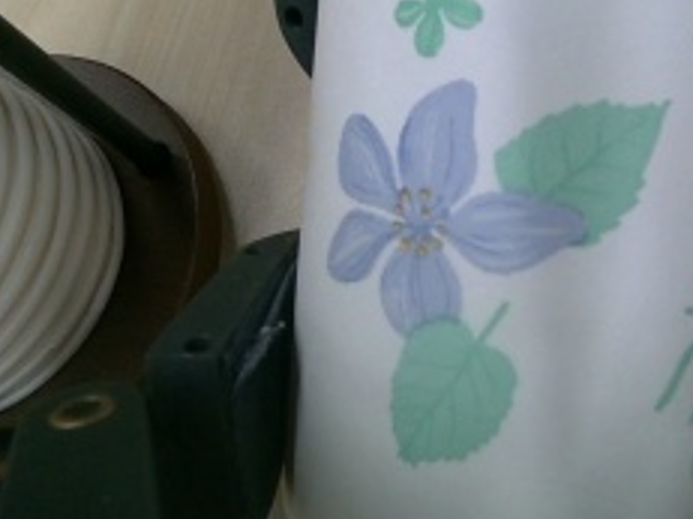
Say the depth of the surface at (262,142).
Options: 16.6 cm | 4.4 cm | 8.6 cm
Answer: 16.6 cm
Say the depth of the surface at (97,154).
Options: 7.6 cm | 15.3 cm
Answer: 15.3 cm
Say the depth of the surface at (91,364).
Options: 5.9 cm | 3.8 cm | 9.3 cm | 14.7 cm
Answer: 14.7 cm
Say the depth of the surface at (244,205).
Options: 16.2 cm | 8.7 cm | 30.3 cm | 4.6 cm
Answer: 16.2 cm
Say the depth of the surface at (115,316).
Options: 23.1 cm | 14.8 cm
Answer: 14.8 cm
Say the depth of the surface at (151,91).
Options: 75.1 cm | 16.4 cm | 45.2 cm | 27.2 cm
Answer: 16.4 cm
